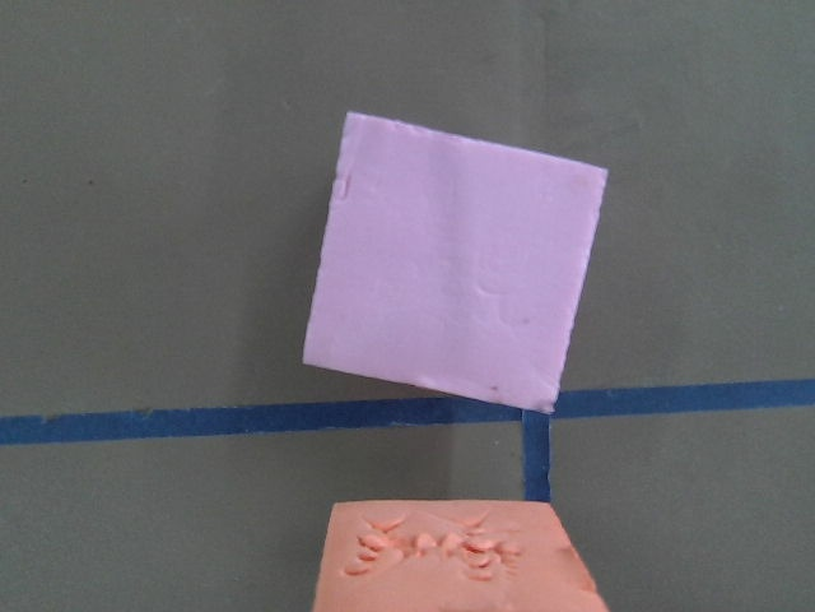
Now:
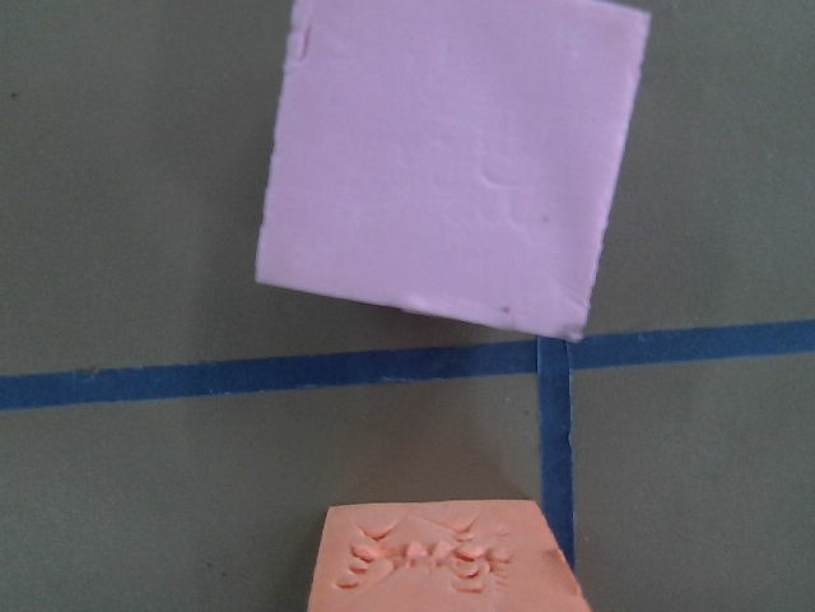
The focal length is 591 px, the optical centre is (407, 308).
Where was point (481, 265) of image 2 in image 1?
[476, 354]
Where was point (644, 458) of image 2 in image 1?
[611, 495]
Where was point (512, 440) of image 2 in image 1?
[499, 477]
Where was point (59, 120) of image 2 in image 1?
[128, 204]
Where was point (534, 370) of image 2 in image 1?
[519, 419]
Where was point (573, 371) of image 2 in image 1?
[552, 420]
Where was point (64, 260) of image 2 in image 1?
[128, 319]
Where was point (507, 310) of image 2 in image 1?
[496, 388]
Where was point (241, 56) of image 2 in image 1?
[282, 156]
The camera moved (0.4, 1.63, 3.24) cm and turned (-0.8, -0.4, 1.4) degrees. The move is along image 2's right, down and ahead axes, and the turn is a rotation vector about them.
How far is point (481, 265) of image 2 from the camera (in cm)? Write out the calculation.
Same point in image 1: (476, 354)
Lens distortion: small
Without the rotation = (476, 354) rotated by (0.8, 0.4, -1.4) degrees = (481, 344)
Shift in y = 344 - 265 = 79 px
Pixels from centre = 344 - 308 = 36 px
Depth = (focal length * move down - pixels from centre * move ahead) / shift = (591 * 1.63 - 36 * 3.24) / 79 = (963.33 - 116.64) / 79 = 846.69 / 79 = 10.7 cm
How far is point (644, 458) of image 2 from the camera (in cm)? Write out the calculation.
Same point in image 1: (611, 495)
Lens distortion: small
Without the rotation = (611, 495) rotated by (0.8, 0.4, -1.4) degrees = (619, 481)
Shift in x = 619 - 644 = -25 px
Pixels from centre = 619 - 407 = 212 px
Depth = (focal length * move right - pixels from centre * move ahead) / shift = (591 * 0.4 - 212 * 3.24) / (-25) = (236.4 - 686.88) / (-25) = -450.48 / (-25) = 18.0 cm
